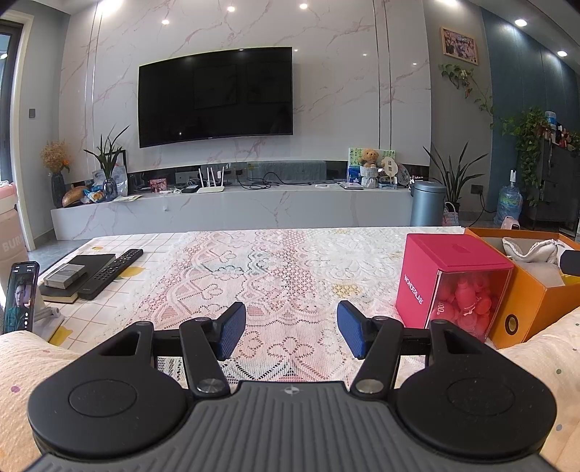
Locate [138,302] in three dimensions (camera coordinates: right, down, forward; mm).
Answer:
(-257, 101, 395)

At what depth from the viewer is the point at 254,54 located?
1.601m

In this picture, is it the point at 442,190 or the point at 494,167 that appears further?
the point at 494,167

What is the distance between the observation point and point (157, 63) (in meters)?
1.565

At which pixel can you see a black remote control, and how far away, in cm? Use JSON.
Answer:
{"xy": [112, 272], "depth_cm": 46.8}

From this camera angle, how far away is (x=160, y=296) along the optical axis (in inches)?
16.51

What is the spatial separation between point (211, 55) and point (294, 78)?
65.7 centimetres

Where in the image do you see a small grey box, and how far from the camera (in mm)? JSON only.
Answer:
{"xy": [65, 275], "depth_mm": 413}

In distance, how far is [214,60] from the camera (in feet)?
5.254

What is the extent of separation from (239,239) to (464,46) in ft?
8.927

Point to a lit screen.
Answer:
(20, 296)

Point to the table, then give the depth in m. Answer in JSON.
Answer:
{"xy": [290, 254], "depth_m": 0.578}

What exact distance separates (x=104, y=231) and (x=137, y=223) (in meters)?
0.358

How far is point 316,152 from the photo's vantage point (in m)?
1.985

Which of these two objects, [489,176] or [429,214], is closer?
[429,214]

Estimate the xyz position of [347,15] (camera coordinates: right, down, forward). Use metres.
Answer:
(0.448, -1.812, 1.554)

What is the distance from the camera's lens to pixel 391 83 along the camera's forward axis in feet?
5.853

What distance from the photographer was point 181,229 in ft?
6.177

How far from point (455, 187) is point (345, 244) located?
1.816m

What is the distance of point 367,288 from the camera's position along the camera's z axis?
445 mm

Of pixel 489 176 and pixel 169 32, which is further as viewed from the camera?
pixel 489 176
